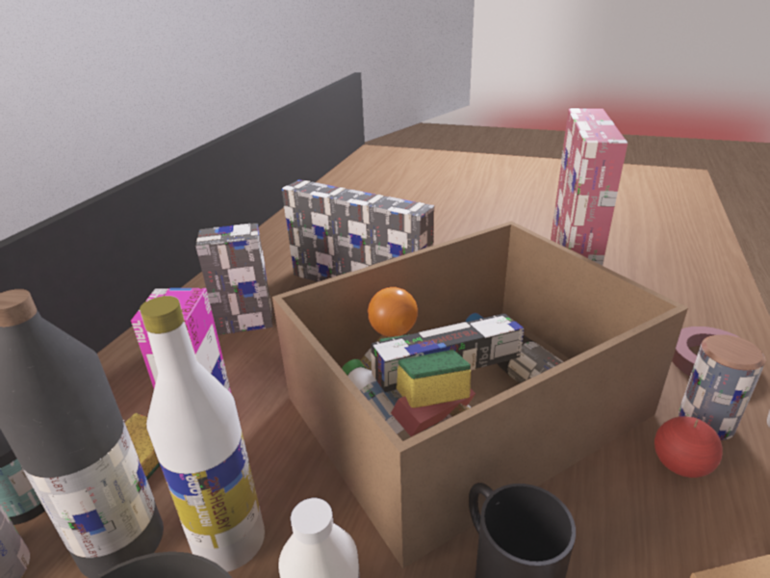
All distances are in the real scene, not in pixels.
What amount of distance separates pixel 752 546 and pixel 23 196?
3.26 meters

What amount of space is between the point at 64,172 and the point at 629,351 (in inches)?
123.03

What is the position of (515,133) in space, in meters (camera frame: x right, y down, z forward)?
(1.119, -1.334, 4.646)

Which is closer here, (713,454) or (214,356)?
(713,454)

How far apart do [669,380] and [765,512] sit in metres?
0.22

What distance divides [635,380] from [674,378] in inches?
7.16

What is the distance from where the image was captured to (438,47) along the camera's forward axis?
193.01 inches

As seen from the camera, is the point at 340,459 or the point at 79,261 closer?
the point at 340,459

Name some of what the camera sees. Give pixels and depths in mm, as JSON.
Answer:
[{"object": "sponge", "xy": [433, 378], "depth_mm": 563}, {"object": "mug", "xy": [521, 532], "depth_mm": 539}]

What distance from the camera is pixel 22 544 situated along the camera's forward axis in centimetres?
56.1

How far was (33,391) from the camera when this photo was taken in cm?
43.1

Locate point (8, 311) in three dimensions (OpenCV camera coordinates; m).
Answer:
(-0.290, 0.017, 0.417)

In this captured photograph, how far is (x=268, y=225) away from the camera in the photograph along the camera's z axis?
1280 millimetres

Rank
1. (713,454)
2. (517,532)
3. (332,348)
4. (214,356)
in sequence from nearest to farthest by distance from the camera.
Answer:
(517,532)
(713,454)
(214,356)
(332,348)

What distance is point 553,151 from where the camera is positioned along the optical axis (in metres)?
4.19

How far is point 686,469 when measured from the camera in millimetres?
608

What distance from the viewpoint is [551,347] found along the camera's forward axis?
2.779 ft

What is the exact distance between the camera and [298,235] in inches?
39.91
